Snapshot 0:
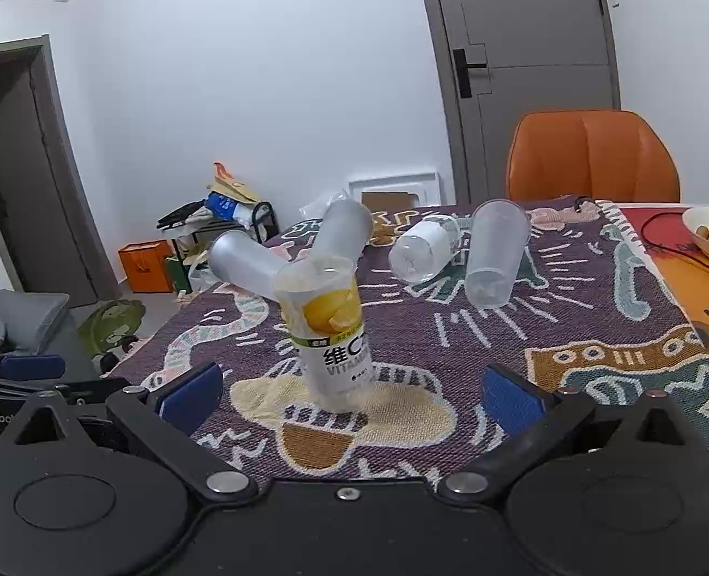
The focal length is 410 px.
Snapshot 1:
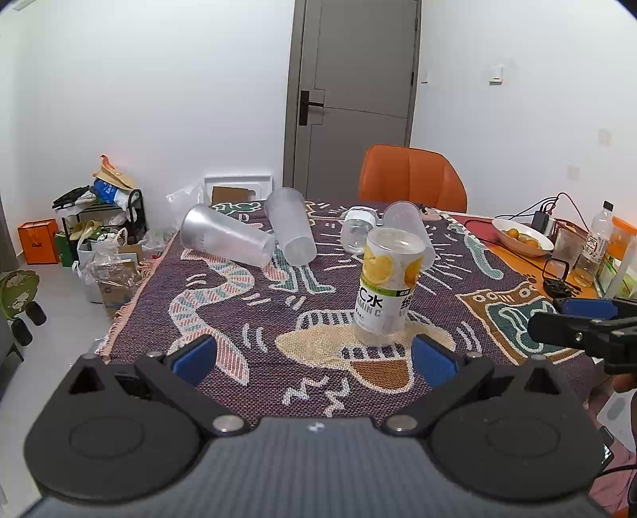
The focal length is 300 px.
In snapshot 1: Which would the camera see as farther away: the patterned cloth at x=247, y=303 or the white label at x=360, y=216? the white label
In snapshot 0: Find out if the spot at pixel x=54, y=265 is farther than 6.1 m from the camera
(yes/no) no
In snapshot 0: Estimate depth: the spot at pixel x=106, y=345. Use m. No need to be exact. roughly 2.0 m
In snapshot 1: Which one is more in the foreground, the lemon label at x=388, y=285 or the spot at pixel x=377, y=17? the lemon label at x=388, y=285
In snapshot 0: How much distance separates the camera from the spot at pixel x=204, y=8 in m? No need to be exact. roughly 1.7 m
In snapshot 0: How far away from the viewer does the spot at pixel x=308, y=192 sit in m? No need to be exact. roughly 2.1 m
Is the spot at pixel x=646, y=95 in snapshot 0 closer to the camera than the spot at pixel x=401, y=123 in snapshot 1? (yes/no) yes
